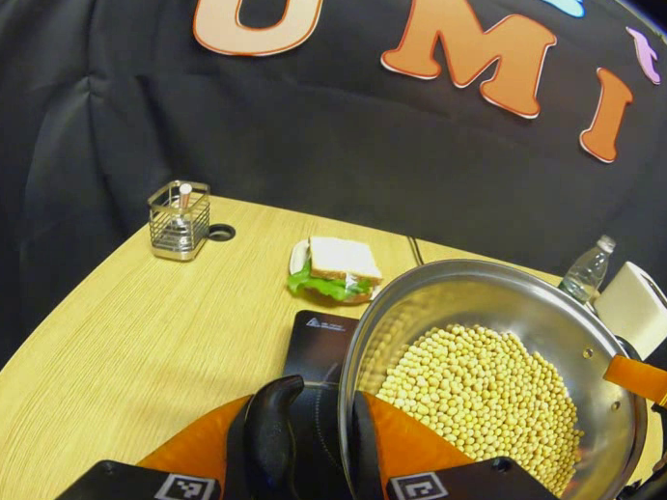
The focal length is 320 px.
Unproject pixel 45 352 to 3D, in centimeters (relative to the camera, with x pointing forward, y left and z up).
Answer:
(20.3, 30.5, -12.4)

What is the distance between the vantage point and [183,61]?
1.653 ft

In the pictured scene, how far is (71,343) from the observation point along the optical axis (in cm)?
23.0

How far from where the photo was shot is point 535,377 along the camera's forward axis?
18.1 cm

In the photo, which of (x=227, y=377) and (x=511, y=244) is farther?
(x=511, y=244)

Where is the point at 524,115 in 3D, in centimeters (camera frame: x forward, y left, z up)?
(50.9, -42.1, 32.8)

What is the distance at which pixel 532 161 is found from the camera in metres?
0.571

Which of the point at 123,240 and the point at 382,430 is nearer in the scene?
the point at 382,430

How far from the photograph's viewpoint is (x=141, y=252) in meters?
0.399

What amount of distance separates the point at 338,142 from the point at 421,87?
21.8 centimetres

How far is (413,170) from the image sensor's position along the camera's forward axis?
2.006 feet

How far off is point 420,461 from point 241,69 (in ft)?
2.302

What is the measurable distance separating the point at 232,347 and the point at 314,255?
7.13 inches

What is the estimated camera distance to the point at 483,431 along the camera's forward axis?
0.143 metres

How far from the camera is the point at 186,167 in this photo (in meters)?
0.650

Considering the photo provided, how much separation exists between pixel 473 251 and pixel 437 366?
608 millimetres

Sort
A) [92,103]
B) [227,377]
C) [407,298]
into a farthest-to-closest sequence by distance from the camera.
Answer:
[92,103]
[227,377]
[407,298]
